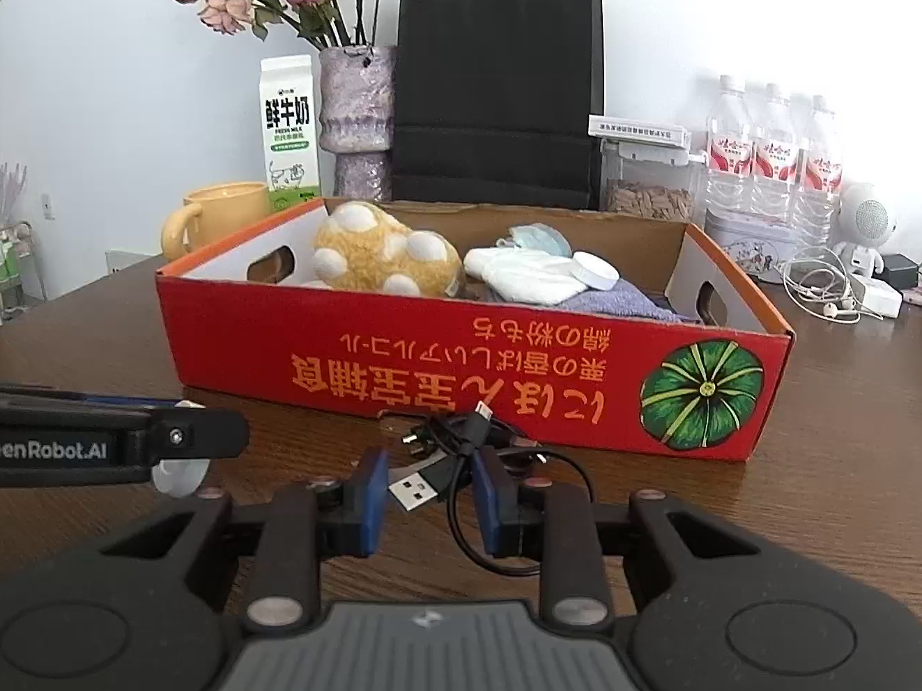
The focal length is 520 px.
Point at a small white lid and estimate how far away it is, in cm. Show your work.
Position in the image: (596, 272)
Edges: (571, 260), (616, 283)
Size in pixels = sqrt((616 - 571)**2 + (283 - 260)**2) = 51 px
Real size ~ 2.9 cm
Distance = focal length * real size / size in pixels = 520 * 2.9 / 51 = 29.6 cm
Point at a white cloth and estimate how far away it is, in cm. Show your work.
Position in the image: (523, 276)
Edges: (465, 269), (583, 282)
Size in pixels = sqrt((583 - 465)**2 + (282 - 269)**2) = 119 px
Real size ~ 6.8 cm
Distance = focal length * real size / size in pixels = 520 * 6.8 / 119 = 29.7 cm
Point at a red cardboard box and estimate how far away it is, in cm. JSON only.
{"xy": [577, 379], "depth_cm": 22.2}
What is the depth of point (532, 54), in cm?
51.7
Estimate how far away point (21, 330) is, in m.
0.38
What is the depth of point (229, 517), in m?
0.08
